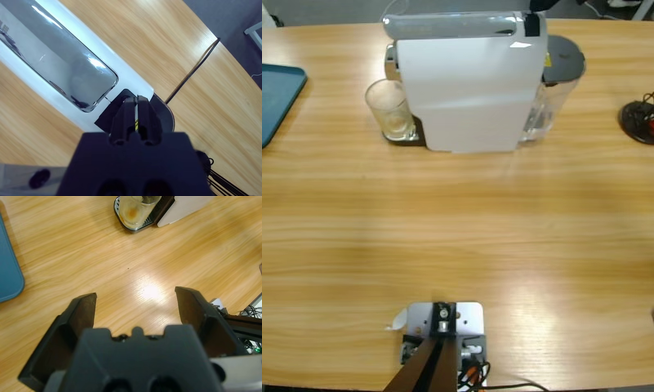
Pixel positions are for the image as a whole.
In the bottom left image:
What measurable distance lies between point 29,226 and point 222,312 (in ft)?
1.761

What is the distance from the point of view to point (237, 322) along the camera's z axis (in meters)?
0.307

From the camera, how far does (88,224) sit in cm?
28.1

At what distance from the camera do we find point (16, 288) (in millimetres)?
243

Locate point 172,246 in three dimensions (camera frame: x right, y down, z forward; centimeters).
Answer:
(10.9, -15.6, 34.4)

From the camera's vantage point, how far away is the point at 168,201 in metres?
0.236

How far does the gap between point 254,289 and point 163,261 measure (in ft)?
1.293

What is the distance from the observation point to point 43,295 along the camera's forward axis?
0.259 m

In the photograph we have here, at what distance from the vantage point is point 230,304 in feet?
1.358

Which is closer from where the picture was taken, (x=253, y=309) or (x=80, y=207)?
(x=80, y=207)

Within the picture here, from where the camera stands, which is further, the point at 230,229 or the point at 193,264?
the point at 230,229

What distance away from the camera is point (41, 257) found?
256 mm

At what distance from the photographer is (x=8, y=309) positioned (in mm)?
241

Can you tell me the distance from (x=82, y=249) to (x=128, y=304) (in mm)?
168

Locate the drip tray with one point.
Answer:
(148,221)

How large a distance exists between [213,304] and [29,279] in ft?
1.596

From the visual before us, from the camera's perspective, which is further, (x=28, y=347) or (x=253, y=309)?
(x=253, y=309)

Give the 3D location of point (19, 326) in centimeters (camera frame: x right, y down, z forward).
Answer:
(-23.6, 5.0, 24.7)
